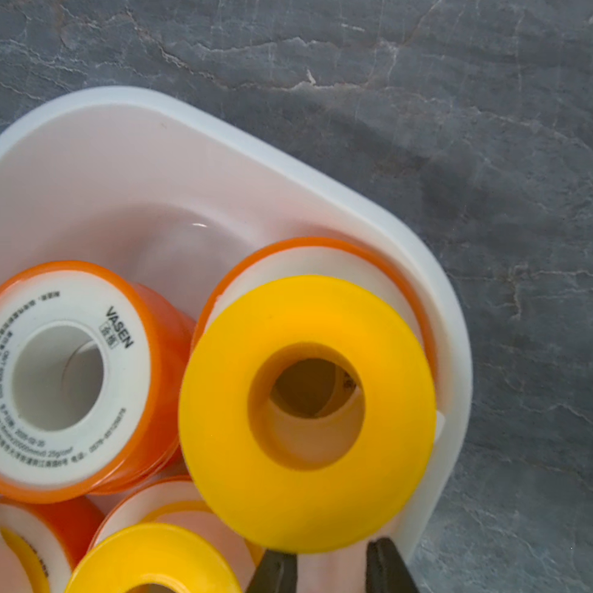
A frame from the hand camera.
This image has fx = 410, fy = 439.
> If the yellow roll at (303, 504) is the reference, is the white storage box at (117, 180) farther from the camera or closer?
Farther.
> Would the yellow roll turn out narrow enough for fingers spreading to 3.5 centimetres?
No.
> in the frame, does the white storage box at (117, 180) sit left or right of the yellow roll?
Left.
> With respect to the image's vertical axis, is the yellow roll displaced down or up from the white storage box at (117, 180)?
Down.
